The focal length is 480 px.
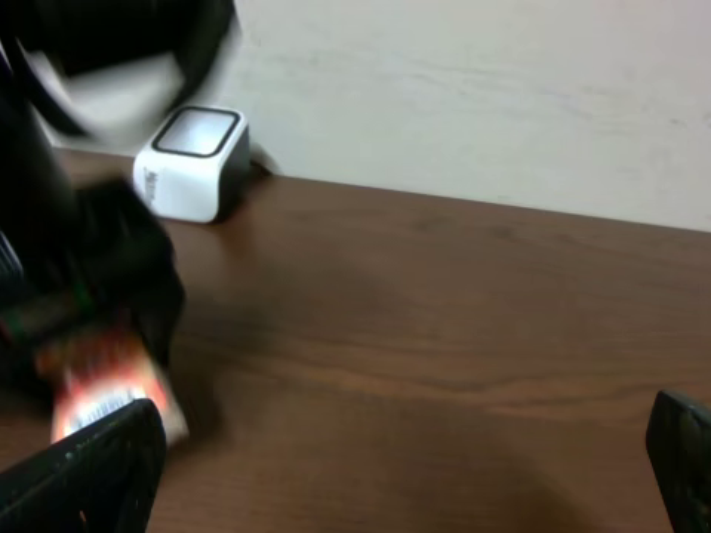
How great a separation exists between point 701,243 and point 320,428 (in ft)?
1.72

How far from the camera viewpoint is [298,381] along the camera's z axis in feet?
1.08

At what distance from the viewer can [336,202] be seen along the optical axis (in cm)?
57.2

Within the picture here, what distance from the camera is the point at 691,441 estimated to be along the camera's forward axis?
7.8 centimetres

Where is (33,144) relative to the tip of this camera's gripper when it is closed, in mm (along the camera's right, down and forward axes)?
(-112, -74, 69)

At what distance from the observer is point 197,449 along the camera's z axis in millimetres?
280

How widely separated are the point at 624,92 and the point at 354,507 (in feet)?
1.67

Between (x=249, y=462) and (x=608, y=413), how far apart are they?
234 millimetres

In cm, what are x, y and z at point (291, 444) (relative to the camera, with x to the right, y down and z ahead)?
(-3.7, 10.4, 28.5)

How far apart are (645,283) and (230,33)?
44.9 cm

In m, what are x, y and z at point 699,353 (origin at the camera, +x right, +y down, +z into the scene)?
(0.286, 0.072, 0.372)

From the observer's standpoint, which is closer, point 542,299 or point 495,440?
point 495,440

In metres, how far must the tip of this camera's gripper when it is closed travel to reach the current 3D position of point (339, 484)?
0.19

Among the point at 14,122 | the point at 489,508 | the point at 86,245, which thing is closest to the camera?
the point at 14,122

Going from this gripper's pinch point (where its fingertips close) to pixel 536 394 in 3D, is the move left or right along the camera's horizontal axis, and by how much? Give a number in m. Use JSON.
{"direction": "right", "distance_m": 0.119}

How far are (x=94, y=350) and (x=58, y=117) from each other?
13.4 cm

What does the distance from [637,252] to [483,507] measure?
0.39 meters

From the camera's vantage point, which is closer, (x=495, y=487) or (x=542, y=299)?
(x=495, y=487)

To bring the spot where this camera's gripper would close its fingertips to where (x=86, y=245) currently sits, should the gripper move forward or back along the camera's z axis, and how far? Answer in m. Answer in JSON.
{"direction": "forward", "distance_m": 0.100}

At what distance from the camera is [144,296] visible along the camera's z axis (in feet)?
0.70

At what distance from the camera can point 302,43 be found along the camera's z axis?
1.766 feet

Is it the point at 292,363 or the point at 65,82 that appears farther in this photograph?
the point at 292,363

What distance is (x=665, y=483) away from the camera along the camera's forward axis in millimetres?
86

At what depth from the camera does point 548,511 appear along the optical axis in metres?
0.25

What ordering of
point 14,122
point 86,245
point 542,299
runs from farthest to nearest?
point 542,299
point 86,245
point 14,122

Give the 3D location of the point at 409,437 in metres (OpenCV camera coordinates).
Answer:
(0.034, 0.105, 0.293)

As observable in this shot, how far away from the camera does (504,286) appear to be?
0.44 m
